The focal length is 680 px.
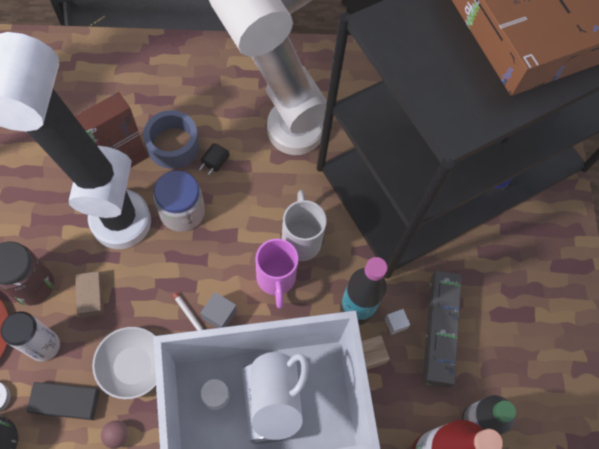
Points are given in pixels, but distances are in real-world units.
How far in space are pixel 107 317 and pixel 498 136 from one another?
0.72 m

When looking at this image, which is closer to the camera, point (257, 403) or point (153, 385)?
point (257, 403)

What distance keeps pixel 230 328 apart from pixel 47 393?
13.36 inches

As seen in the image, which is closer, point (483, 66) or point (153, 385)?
point (483, 66)

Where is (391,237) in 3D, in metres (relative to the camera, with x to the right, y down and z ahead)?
(0.166, 0.024, 1.230)

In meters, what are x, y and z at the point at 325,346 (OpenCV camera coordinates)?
(0.044, 0.208, 1.163)

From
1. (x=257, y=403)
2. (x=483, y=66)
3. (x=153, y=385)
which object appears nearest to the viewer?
(x=483, y=66)

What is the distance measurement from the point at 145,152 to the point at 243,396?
18.96 inches

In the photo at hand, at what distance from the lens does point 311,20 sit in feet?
7.97

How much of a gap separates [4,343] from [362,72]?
32.96 inches

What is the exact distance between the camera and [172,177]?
116.6 centimetres

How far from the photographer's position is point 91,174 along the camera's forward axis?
997mm

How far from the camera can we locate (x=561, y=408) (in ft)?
3.76

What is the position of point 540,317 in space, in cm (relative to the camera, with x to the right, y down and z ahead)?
(42.7, 16.5, 120.3)

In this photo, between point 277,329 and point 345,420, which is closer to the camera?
point 277,329

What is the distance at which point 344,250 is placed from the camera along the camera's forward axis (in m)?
1.23

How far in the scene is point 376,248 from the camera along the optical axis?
1.22 meters

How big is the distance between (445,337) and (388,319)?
10.1cm

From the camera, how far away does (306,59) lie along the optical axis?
1.38m

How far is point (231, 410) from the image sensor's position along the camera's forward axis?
1116 millimetres

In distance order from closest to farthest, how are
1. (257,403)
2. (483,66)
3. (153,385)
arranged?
(483,66) < (257,403) < (153,385)

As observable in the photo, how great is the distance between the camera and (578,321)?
1.20 metres

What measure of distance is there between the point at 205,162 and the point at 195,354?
14.40 inches
